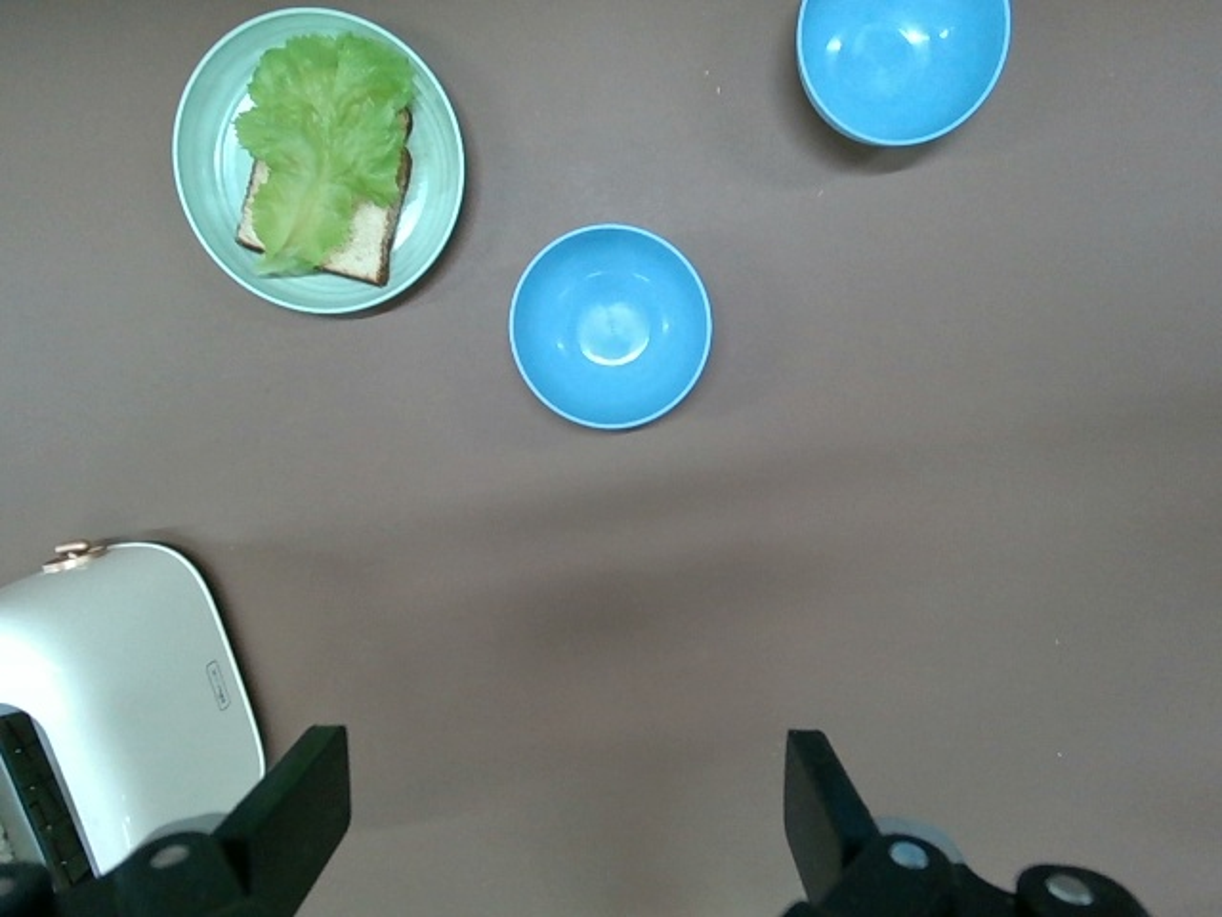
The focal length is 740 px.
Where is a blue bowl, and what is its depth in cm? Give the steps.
Position in the image: (608, 314)
Endpoints: (539, 255), (682, 398)
Apparent size = sqrt((682 - 539)^2 + (398 - 255)^2) = 202 px
Actual size: about 13.5 cm
Depth = focal length * actual size / apparent size = 740 * 13.5 / 202 = 49.5 cm
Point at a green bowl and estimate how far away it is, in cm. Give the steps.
Position in the image: (214, 163)
Endpoints: (209, 52), (426, 269)
Apparent size = sqrt((426 - 209)^2 + (269 - 52)^2) = 307 px
Actual size: about 20.3 cm
Depth = focal length * actual size / apparent size = 740 * 20.3 / 307 = 48.9 cm
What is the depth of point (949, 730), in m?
0.595
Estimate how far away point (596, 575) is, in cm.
57.6
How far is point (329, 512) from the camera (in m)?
0.569
